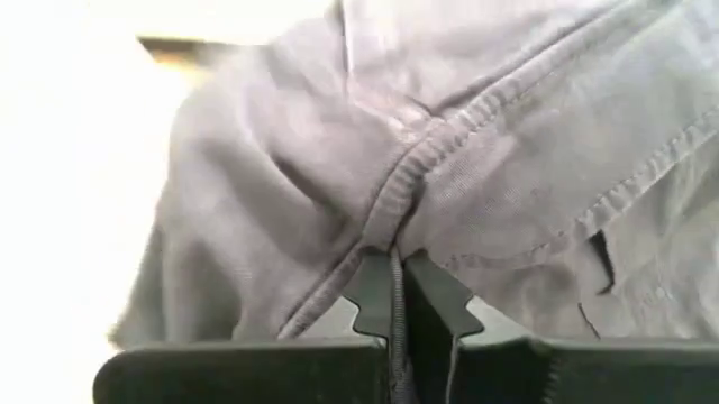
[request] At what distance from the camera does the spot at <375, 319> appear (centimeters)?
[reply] approx. 6.4cm
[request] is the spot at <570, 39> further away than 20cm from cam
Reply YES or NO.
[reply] NO
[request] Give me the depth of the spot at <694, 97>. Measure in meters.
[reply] approx. 0.124m
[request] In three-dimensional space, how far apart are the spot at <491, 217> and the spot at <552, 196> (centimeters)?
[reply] approx. 2.1cm
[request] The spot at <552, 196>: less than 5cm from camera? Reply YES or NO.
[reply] NO
